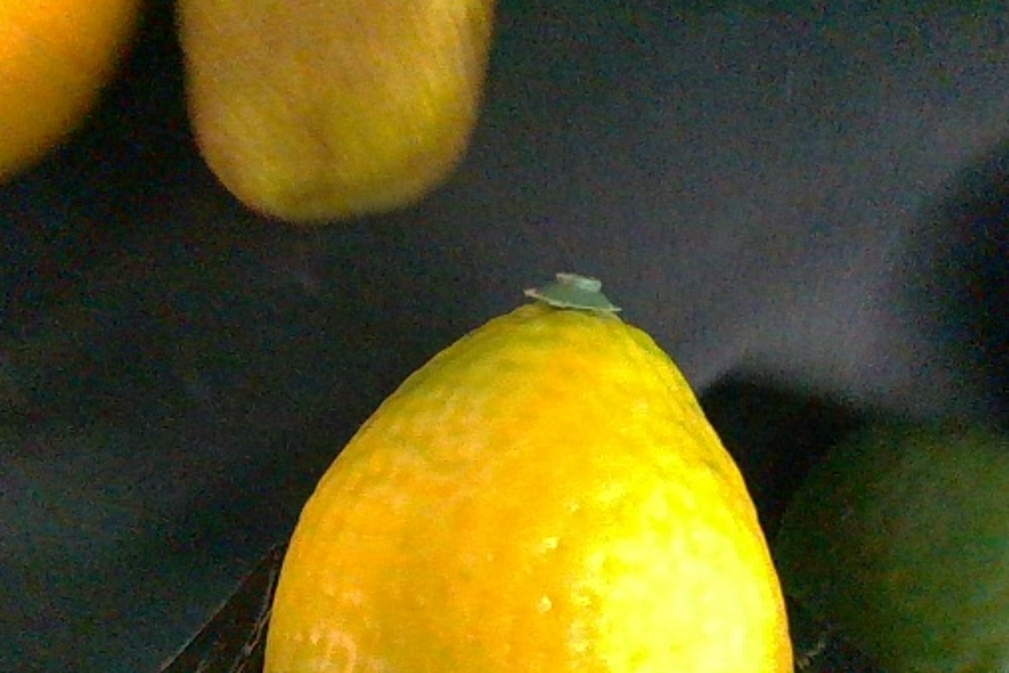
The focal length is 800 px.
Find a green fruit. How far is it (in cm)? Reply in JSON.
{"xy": [946, 590], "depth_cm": 10.6}
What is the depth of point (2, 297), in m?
0.177
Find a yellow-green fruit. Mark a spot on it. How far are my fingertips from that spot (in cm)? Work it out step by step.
Where the fingertips would meet: at (490, 576), depth ~ 10.0 cm
Yellow-green fruit: at (331, 50), depth ~ 12.5 cm
Ahead = object depth - fingertip depth = 12.5 - 10.0 = 2.5 cm
Right of the fingertips ~ -2.3 cm
Down from the fingertips ~ -7.7 cm
Straight-line distance = sqrt(ahead**2 + right**2 + down**2) = sqrt(2.5**2 + (-2.3)**2 + (-7.7)**2) = 8.4 cm
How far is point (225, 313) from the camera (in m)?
0.171
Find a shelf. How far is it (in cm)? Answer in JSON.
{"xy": [747, 110], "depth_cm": 15.8}
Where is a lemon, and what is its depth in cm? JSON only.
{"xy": [528, 608], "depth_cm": 6.5}
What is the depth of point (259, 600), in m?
0.082
